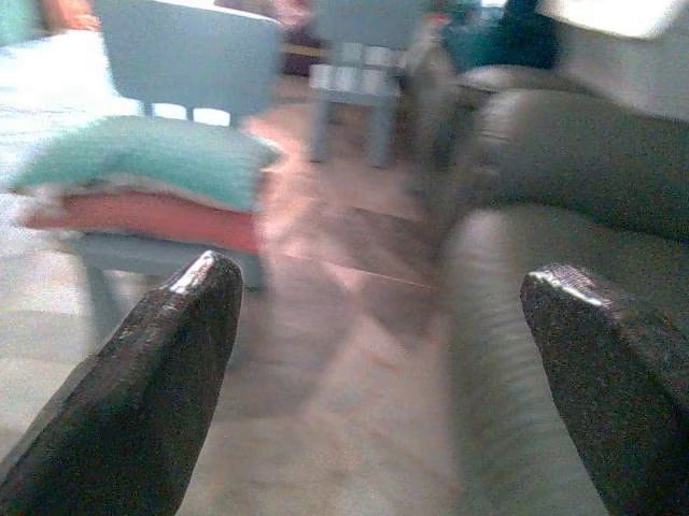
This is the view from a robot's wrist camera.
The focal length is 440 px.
Q1. Which one is farther, camera-wise: pixel (524, 488) or pixel (441, 464)?
A1. Pixel (441, 464)

Q2. Which one is farther, camera-wise: pixel (109, 251) or pixel (612, 294)?
A2. Pixel (109, 251)

Q3. Which one is farther, camera-wise: pixel (127, 323) or pixel (262, 410)?
A3. Pixel (262, 410)

Q4. What's the depth to pixel (89, 364)?
A4. About 5.9 cm

Q5. Between pixel (441, 464) and pixel (109, 251), what's the distance?
A5. About 77.6 cm

